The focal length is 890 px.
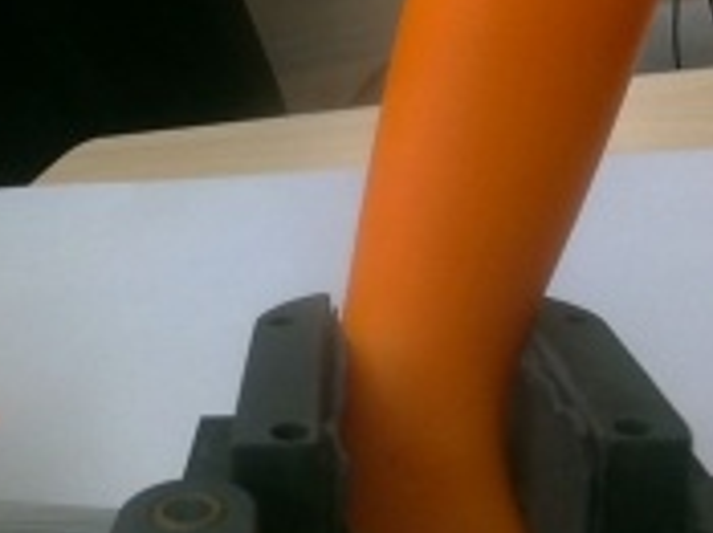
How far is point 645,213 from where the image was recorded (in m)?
0.33

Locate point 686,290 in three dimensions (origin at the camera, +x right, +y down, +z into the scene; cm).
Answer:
(10.7, 0.8, 28.9)

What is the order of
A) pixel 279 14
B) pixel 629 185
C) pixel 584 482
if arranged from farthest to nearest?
pixel 279 14 > pixel 629 185 > pixel 584 482

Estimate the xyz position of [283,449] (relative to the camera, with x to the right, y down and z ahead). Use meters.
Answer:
(-0.006, 0.015, 0.072)

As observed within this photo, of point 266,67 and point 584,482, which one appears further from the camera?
point 266,67

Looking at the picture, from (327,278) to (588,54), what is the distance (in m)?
0.30

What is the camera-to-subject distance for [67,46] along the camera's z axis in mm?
1385

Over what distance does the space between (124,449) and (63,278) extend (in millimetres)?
173

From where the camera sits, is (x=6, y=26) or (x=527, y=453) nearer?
(x=527, y=453)

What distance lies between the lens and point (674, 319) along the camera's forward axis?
28.1 cm

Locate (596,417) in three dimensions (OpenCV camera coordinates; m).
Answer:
(0.020, 0.013, 0.075)

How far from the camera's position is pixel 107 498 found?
0.32 meters

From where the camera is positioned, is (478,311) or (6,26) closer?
(478,311)

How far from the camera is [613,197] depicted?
1.141ft

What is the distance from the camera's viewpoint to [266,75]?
1445mm

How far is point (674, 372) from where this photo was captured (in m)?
0.26

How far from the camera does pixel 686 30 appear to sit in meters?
1.40

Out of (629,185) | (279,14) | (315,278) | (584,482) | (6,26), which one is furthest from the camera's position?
(279,14)

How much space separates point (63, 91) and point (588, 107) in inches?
55.16

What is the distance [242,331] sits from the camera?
14.57 inches

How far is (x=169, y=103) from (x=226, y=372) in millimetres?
1136

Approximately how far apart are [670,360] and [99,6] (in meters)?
1.27
